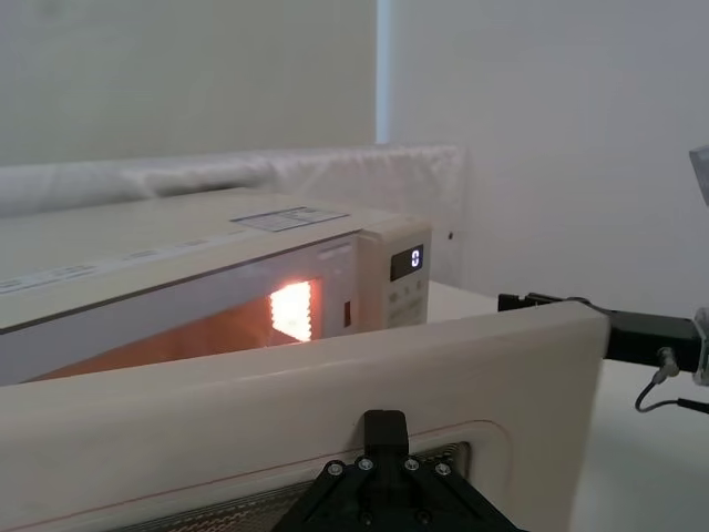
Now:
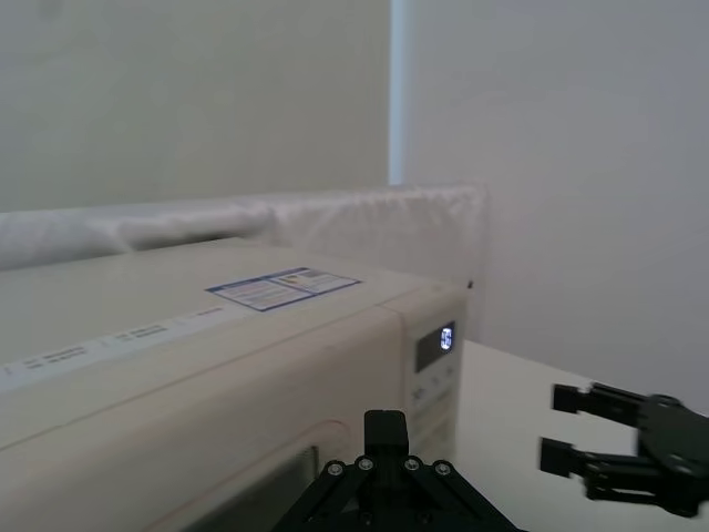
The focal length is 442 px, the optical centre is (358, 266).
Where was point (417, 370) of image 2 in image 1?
[391, 279]
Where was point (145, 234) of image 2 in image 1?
[167, 183]
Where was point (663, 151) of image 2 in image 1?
[621, 110]
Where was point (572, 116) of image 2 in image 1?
[542, 78]
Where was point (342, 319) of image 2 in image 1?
[335, 236]
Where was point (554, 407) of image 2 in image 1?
[499, 309]
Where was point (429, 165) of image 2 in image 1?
[413, 125]
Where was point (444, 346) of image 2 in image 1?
[414, 264]
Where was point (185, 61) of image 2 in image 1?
[189, 29]
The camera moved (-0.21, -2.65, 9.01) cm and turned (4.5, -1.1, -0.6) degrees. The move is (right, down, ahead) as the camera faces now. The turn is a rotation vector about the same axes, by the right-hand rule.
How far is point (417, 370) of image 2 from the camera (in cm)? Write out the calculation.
Same point in image 1: (391, 279)
Lens distortion: small
Corrected for the turn = (391, 279) rotated by (-4.5, 1.1, 0.6) degrees = (399, 314)
Shift in y = 314 - 370 = -56 px
Pixels from centre = 314 - 266 = 48 px
Depth = (focal length × move down - pixels from centre × move ahead) / shift = (442 × (-2.65) - 48 × 9.01) / (-56) = (-1171.3 - 432.48) / (-56) = -1603.78 / (-56) = 28.6 cm
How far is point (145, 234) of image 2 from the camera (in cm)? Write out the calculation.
Same point in image 1: (167, 183)
Lens distortion: small
Corrected for the turn = (167, 183) rotated by (-4.5, 1.1, 0.6) degrees = (180, 217)
Shift in x = 180 - 145 = 35 px
Pixels from centre = 180 - 358 = -178 px
Depth = (focal length × move right - pixels from centre × move ahead) / shift = (442 × (-0.21) - (-178) × 9.01) / 35 = (-92.82 - (-1603.78)) / 35 = 1510.96 / 35 = 43.2 cm
